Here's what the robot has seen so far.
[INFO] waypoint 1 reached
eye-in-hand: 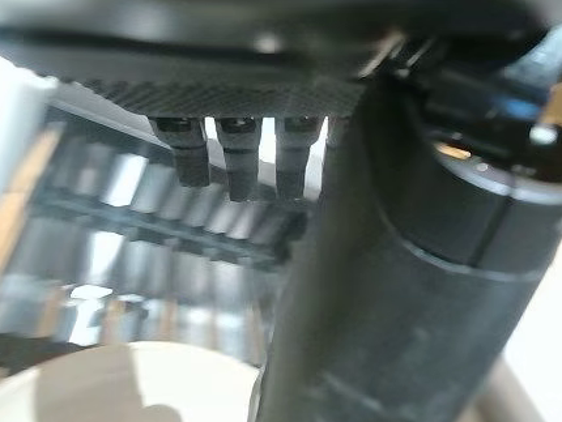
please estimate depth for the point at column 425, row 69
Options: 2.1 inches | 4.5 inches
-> 2.1 inches
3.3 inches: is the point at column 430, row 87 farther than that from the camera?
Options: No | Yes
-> No
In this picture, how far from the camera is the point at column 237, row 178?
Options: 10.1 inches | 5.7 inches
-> 5.7 inches
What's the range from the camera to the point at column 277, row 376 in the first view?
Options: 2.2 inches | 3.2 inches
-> 3.2 inches
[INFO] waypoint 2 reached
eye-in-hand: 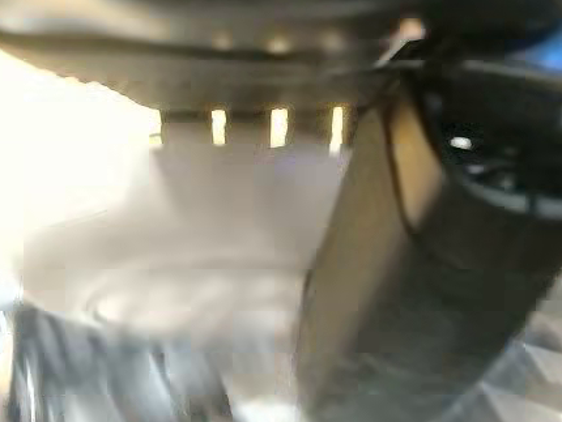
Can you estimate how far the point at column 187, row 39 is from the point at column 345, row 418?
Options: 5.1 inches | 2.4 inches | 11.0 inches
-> 2.4 inches
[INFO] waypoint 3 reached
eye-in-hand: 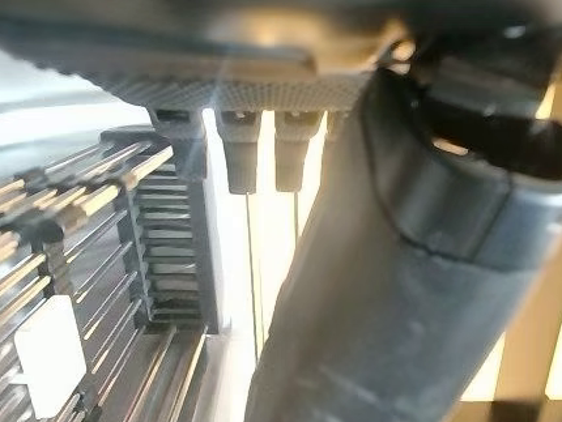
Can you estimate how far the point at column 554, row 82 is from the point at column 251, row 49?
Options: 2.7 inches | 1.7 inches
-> 1.7 inches
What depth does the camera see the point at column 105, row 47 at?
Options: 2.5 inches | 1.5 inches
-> 2.5 inches
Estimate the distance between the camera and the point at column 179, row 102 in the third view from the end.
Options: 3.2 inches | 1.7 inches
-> 3.2 inches
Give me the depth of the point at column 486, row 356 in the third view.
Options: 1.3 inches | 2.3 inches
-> 2.3 inches
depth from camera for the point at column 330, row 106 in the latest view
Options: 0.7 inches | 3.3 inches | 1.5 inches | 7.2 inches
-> 3.3 inches
